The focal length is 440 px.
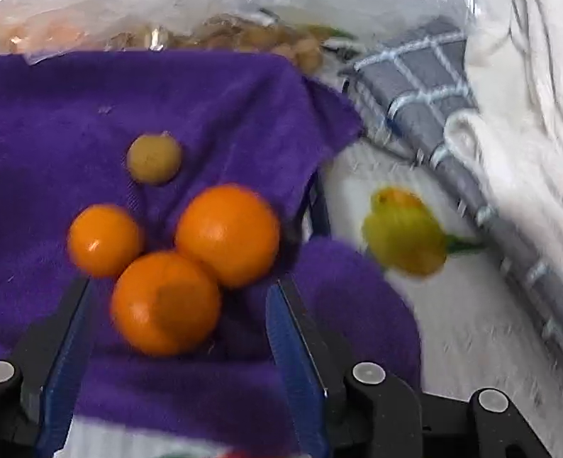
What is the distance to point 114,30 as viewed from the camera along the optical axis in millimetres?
253

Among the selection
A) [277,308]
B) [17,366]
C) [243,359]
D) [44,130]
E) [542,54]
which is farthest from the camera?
[44,130]

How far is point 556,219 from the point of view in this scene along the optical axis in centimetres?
19.7

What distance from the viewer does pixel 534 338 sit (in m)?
0.199

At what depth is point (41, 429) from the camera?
62 millimetres

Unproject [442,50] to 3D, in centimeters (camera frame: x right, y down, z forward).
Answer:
(12.1, -12.1, 28.2)

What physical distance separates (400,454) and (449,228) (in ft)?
0.646

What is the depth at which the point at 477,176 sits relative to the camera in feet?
0.725

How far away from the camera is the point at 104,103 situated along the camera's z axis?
0.255 m

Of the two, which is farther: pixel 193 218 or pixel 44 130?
pixel 44 130

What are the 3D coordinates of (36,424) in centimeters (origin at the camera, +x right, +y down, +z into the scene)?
(-4.0, 3.6, 6.3)

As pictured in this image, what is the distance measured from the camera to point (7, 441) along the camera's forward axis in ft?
0.188

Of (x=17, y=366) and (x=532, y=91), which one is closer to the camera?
(x=17, y=366)

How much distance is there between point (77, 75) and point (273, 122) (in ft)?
0.428

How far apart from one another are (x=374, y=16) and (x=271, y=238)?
0.680 feet

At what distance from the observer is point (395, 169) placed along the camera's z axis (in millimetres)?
268

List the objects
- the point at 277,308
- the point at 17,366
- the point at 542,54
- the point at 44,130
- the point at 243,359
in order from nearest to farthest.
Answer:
the point at 17,366
the point at 277,308
the point at 243,359
the point at 542,54
the point at 44,130

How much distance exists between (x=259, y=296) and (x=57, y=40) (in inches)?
8.49

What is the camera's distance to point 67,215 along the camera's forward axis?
7.95 inches

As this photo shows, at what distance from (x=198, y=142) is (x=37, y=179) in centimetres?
9.3

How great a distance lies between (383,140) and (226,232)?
158mm

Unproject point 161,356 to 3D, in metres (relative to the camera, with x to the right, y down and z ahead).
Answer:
(-0.046, 0.052, 0.165)
